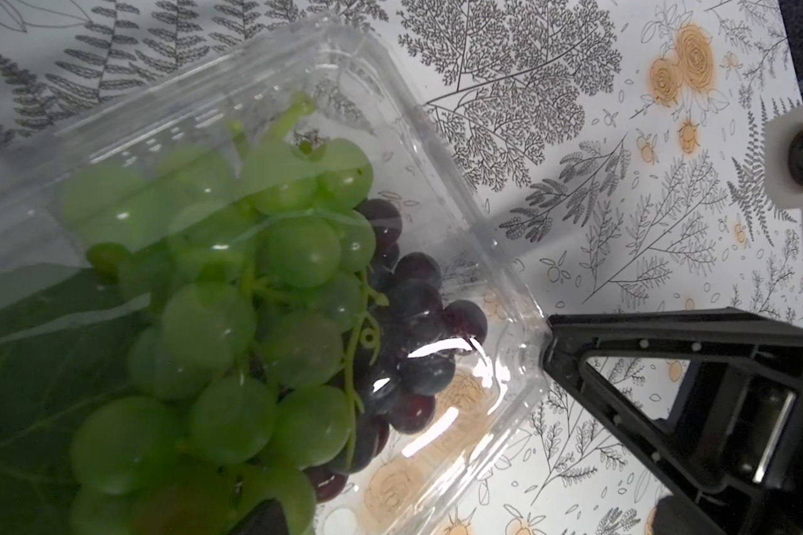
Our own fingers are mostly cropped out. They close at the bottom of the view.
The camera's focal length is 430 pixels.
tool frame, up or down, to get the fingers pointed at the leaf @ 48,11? up
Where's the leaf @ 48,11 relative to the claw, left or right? left
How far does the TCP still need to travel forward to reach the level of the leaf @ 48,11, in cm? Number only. 9.6
